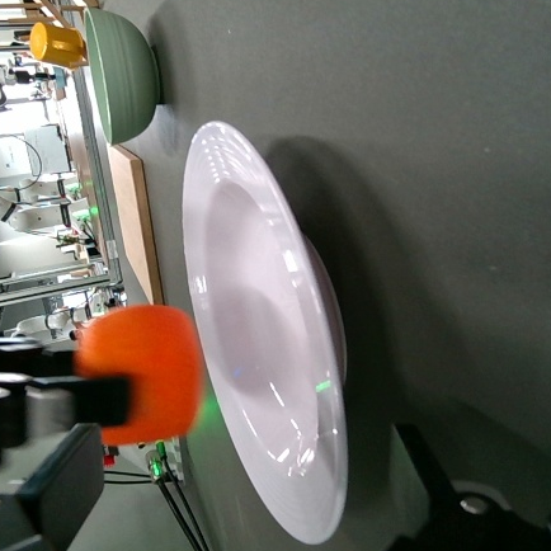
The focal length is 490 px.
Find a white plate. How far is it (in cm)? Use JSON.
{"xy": [258, 297], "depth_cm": 30.7}
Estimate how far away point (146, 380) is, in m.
0.265
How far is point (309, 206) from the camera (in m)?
0.240
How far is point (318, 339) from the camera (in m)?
0.171
